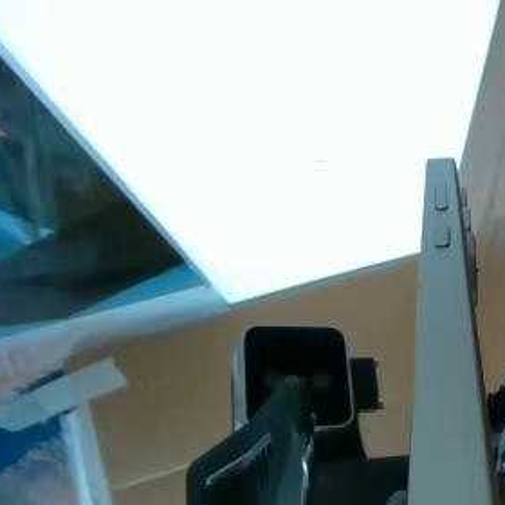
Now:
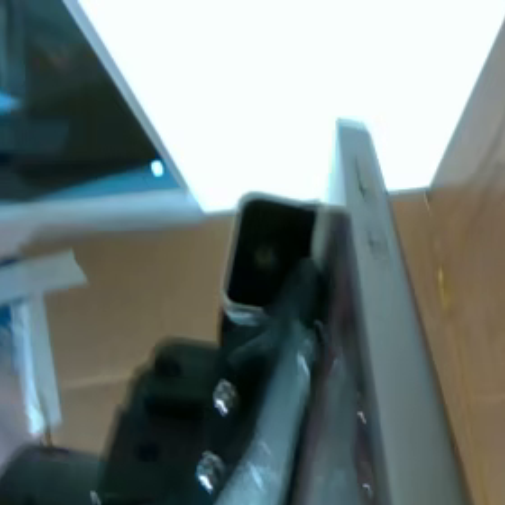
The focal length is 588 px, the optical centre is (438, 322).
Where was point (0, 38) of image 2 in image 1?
[30, 178]
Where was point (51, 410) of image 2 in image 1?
out of view
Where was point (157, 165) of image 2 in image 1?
[182, 266]
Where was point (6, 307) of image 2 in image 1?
[56, 418]
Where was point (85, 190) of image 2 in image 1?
[118, 298]
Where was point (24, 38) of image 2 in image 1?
[50, 174]
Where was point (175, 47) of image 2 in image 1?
[181, 163]
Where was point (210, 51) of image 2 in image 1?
[212, 161]
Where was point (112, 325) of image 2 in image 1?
[155, 422]
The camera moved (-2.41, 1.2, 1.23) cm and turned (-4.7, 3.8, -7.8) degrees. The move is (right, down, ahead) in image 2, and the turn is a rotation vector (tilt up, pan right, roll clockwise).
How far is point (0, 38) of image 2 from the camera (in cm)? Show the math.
Same point in image 1: (30, 178)
Lens distortion: too large to triangulate
Estimated depth ≈ 57.8 cm
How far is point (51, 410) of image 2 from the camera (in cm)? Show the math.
Same point in image 1: out of view, so can't triangulate
Estimated depth ≈ 74.0 cm
